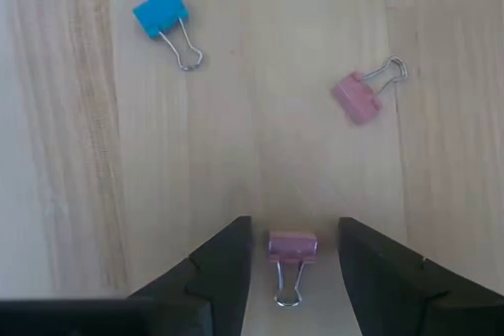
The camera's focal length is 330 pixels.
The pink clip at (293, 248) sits 16 millimetres from the gripper's fingertips.
